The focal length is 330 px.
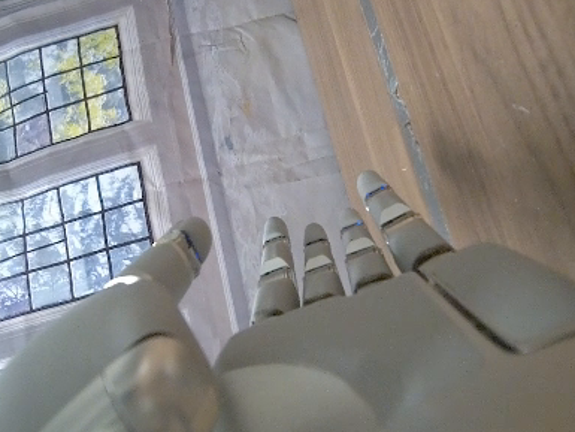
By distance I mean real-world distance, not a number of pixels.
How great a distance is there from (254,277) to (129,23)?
43.7 centimetres

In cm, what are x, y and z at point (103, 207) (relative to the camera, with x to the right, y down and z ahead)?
(-28.0, -1.2, 49.3)

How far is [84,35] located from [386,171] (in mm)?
541

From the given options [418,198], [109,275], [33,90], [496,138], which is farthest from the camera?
[33,90]

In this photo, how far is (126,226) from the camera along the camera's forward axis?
0.49 m

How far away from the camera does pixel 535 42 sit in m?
0.13

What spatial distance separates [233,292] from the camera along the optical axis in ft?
1.55

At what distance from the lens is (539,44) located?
0.414 feet

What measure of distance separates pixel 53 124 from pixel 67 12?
18.7 cm

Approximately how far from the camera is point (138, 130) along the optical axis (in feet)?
1.67

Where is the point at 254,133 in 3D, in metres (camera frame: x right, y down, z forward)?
(-0.052, -0.117, 0.513)

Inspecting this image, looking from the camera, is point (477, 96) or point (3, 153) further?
point (3, 153)

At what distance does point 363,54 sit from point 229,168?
0.27m

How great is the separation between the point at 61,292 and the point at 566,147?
575mm

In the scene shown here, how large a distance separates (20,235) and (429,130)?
0.58 meters

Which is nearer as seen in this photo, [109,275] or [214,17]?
[109,275]

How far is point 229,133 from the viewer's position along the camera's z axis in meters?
0.51

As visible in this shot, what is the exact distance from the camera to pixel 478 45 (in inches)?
6.21

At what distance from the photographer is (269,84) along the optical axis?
52.8cm

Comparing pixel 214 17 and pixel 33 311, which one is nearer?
pixel 33 311

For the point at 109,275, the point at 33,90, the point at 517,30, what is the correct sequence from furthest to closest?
the point at 33,90 > the point at 109,275 > the point at 517,30

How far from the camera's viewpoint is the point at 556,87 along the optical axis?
4.91 inches

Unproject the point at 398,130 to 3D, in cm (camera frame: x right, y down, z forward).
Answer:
(8.8, -6.3, 27.2)
